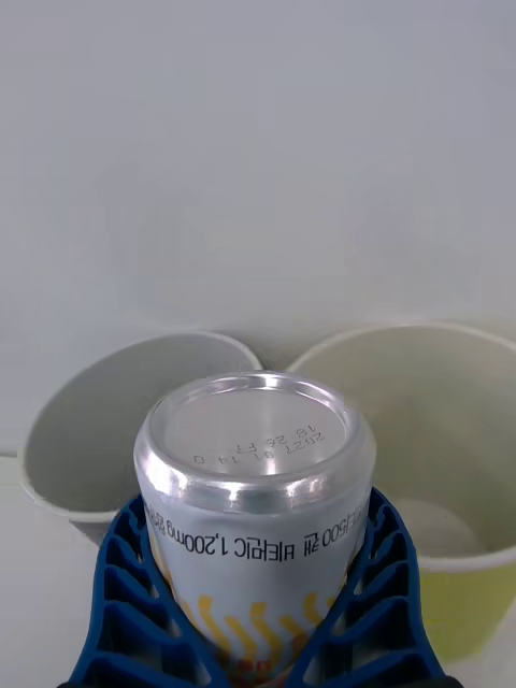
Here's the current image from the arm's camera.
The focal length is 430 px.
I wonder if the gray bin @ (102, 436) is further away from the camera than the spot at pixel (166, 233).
yes

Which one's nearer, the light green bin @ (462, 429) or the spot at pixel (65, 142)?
the spot at pixel (65, 142)

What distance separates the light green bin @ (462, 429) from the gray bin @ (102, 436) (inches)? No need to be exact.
roughly 13 in

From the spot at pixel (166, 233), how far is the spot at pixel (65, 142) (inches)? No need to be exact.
roughly 4 in

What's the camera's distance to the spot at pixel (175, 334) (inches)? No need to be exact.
roughly 16 in

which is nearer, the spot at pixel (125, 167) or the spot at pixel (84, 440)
the spot at pixel (125, 167)

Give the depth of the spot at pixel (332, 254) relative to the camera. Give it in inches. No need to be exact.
roughly 13 in

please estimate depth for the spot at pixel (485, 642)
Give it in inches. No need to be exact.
roughly 14 in

